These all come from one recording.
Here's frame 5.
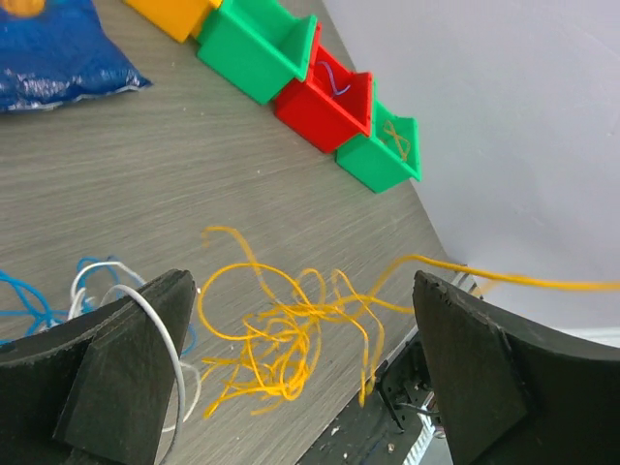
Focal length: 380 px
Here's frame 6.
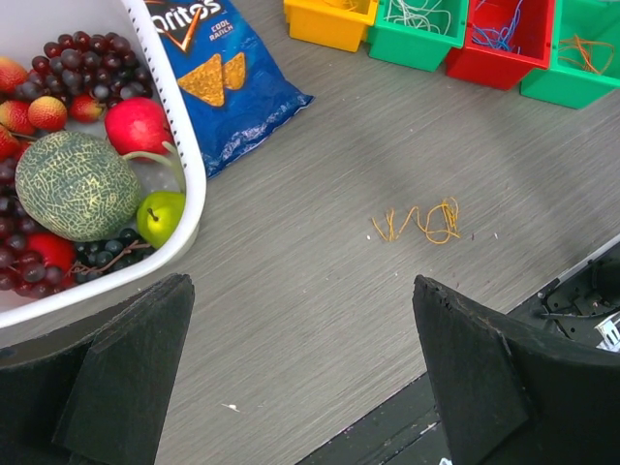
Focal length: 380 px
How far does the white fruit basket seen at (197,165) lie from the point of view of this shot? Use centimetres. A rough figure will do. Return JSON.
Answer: {"value_cm": 36}
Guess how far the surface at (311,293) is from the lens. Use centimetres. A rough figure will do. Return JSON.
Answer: {"value_cm": 50}
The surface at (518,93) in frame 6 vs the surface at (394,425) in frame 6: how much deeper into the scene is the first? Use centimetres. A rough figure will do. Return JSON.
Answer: {"value_cm": 10}
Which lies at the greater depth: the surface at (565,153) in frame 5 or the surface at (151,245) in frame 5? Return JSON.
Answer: {"value": "surface at (565,153) in frame 5"}
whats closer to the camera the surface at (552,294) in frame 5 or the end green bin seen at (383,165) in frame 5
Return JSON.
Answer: {"value": "end green bin seen at (383,165) in frame 5"}
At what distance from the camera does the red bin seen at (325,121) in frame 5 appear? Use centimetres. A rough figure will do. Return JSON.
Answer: {"value_cm": 51}
